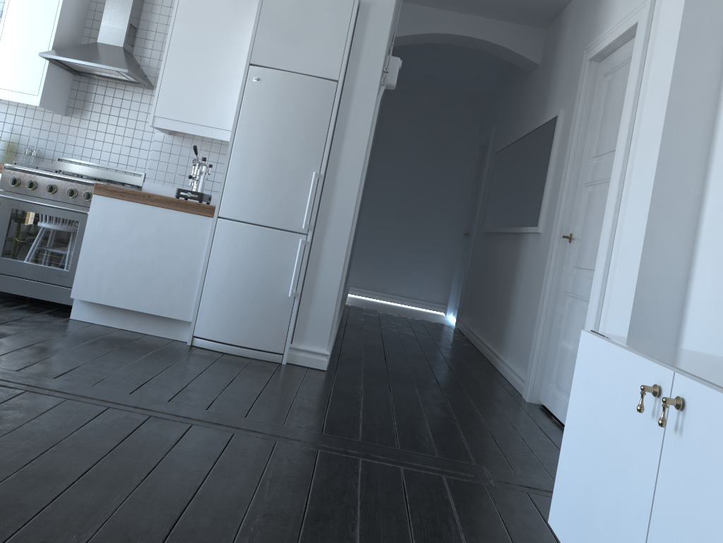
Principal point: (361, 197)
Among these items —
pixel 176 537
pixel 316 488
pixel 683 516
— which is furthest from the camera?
pixel 316 488

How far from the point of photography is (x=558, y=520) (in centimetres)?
188

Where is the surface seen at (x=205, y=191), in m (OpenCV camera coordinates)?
(-1.16, -0.04, 4.62)

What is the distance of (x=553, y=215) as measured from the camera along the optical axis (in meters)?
4.47

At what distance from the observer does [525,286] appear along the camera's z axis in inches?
190

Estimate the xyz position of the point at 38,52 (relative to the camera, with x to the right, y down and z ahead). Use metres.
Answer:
(-2.31, -1.03, 4.45)

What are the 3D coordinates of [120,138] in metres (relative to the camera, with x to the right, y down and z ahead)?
(-1.86, -0.45, 4.80)

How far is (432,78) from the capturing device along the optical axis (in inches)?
329

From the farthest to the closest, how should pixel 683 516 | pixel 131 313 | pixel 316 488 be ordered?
pixel 131 313, pixel 316 488, pixel 683 516

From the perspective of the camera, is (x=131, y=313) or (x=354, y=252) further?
(x=354, y=252)

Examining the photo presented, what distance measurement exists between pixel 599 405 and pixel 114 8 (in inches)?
170

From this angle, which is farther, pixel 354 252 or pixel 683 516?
pixel 354 252

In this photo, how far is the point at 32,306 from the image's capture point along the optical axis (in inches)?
161

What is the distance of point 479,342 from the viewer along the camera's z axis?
602cm

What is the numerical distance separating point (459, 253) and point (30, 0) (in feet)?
19.1

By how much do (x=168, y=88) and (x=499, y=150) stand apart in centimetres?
385

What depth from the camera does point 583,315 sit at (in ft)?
12.0

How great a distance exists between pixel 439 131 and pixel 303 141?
518 cm

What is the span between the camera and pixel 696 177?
8.20 ft

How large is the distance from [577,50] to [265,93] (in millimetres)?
2392

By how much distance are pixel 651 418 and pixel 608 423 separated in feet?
0.78

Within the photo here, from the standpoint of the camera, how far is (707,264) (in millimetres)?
2364
